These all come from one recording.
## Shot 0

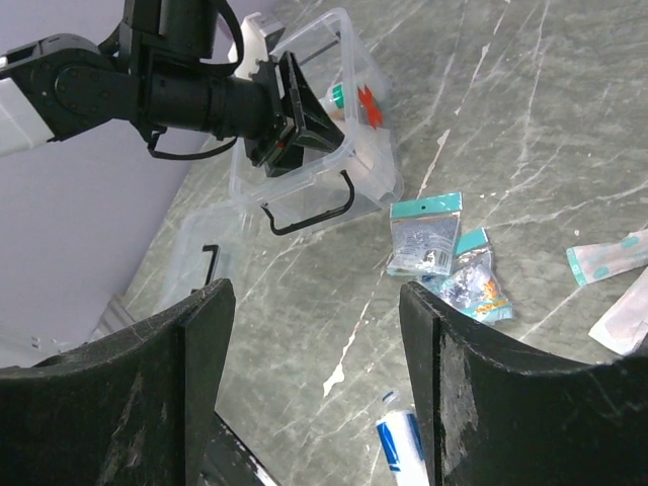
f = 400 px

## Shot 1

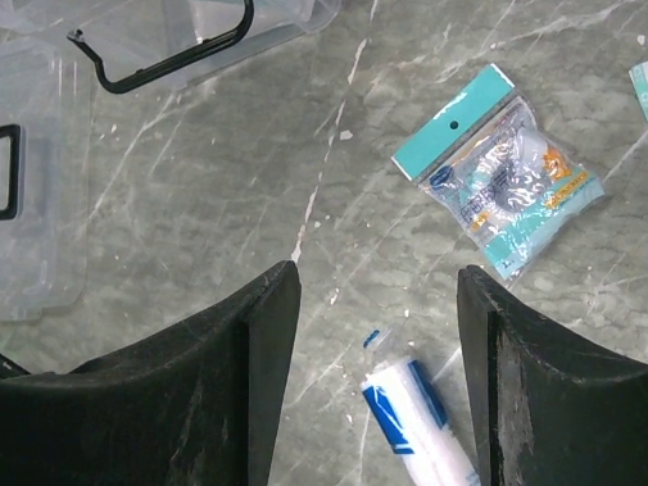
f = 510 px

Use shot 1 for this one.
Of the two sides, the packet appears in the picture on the right.
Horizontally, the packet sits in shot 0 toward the right.
